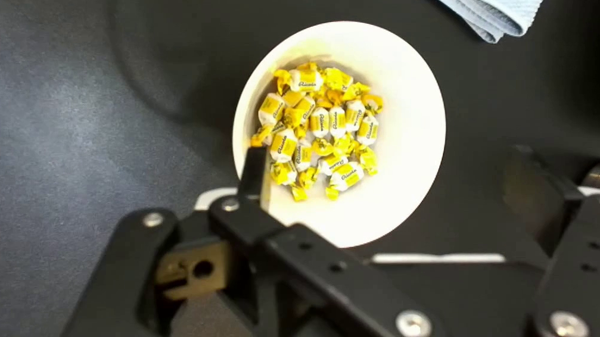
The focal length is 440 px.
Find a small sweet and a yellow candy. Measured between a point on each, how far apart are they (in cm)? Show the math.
Small sweet: pixel (273, 105), depth ~ 34.0 cm
Yellow candy: pixel (339, 80), depth ~ 35.8 cm
Offset across the image ~ 5.7 cm
Depth offset = 35.8 - 34.0 = 1.8 cm
Total distance = sqrt(offset across the image**2 + depth offset**2) = sqrt(5.7**2 + 1.8**2) = 6.0 cm
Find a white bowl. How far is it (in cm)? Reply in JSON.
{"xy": [352, 46], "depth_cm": 32.8}
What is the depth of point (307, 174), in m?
0.366
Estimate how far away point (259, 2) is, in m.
0.354
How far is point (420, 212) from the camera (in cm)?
43.4
